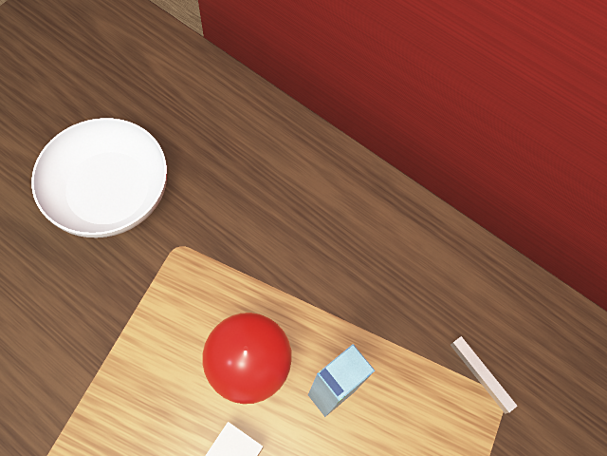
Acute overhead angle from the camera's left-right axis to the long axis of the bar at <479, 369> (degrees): 55
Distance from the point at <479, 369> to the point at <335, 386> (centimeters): 16
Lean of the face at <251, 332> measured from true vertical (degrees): 67
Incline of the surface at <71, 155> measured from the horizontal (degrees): 36
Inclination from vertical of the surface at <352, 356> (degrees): 90
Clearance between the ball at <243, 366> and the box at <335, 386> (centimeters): 2
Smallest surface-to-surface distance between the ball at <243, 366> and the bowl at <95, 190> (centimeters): 11
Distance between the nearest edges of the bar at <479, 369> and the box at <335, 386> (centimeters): 9
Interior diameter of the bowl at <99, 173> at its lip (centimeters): 11
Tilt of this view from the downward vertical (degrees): 23
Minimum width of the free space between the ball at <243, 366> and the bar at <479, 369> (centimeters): 13
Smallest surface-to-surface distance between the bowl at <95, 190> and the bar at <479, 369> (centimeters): 27
